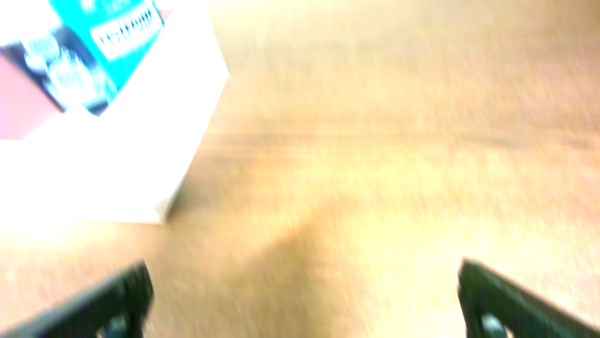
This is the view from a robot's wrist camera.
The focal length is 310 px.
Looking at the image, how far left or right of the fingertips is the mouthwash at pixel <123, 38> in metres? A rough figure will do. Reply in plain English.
Roughly 0.15 m to the left.
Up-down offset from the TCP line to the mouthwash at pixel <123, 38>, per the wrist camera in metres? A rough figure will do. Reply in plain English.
You need 0.07 m up.
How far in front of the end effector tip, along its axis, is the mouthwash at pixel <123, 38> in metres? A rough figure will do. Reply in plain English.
Around 0.20 m to go.
